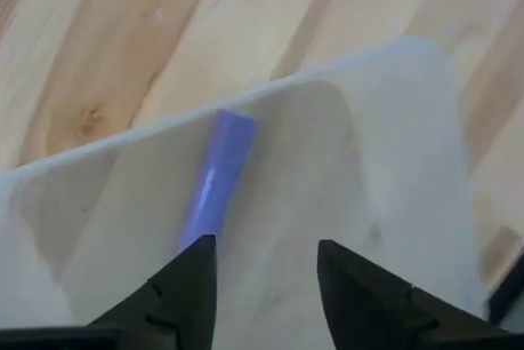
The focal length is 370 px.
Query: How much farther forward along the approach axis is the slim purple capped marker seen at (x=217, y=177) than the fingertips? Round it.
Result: approx. 0.08 metres
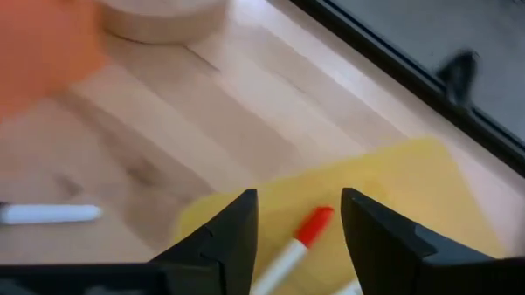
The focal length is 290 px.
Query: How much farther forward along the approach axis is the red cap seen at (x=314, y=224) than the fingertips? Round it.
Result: approx. 0.09 metres
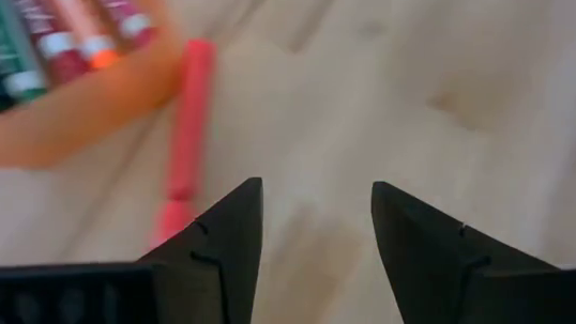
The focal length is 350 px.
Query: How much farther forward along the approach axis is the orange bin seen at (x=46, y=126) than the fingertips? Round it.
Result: approx. 0.06 metres
